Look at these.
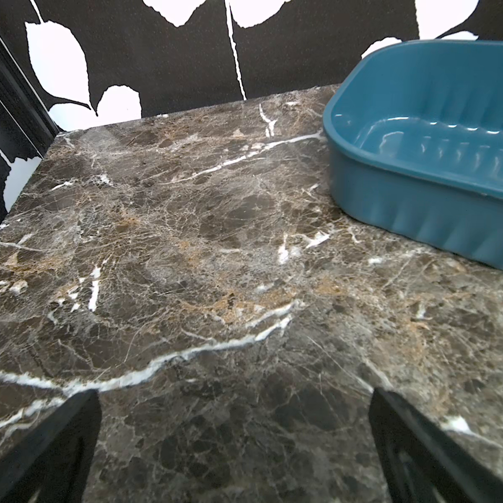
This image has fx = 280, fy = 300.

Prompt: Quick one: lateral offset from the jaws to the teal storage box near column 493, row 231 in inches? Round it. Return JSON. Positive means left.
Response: {"left_in": -6}

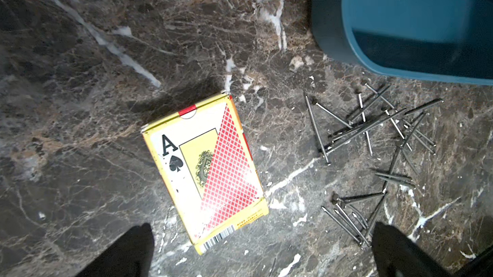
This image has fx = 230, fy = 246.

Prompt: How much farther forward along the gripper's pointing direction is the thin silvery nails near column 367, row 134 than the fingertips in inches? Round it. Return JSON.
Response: {"estimate_in": 6}

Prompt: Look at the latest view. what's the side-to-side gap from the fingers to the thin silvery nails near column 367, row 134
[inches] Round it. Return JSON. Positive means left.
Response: {"left_in": -5}

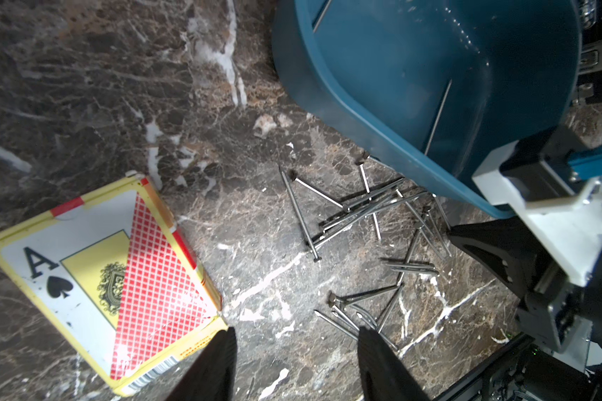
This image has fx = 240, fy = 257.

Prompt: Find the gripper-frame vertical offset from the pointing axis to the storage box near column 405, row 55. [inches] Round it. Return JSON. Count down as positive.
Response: {"down_in": -4}

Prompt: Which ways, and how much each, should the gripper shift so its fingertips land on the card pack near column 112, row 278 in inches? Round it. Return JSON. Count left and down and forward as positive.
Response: {"left_in": 4, "down_in": 0, "forward_in": 1}

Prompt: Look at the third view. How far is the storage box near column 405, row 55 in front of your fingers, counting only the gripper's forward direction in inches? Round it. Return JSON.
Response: {"estimate_in": 7}

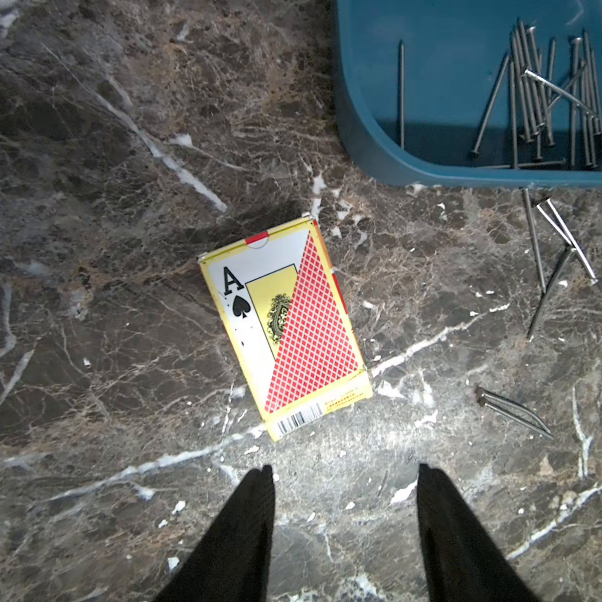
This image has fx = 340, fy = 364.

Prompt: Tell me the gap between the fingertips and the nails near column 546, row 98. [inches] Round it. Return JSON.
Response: {"estimate_in": 11}

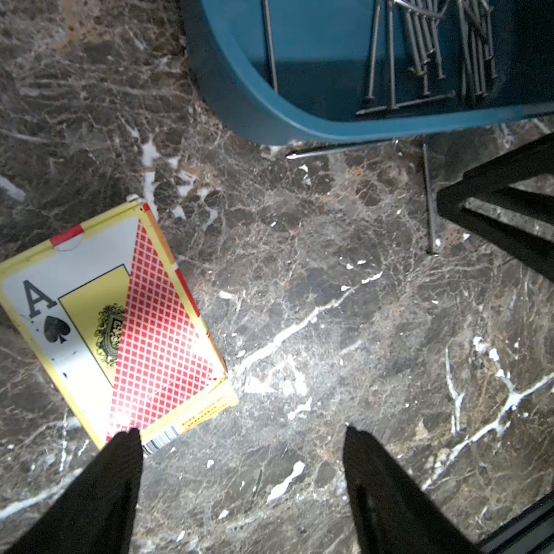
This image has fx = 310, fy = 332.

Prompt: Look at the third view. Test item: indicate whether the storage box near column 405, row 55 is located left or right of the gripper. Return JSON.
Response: {"estimate": "right"}

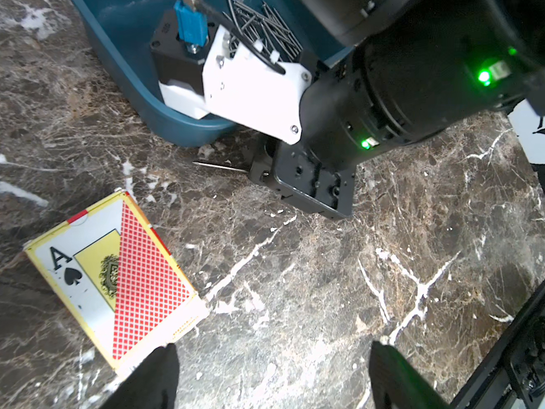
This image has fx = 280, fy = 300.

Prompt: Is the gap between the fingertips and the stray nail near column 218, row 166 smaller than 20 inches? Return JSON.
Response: {"estimate": true}

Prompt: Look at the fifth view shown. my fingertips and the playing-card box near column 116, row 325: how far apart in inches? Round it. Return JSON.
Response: {"estimate_in": 3}

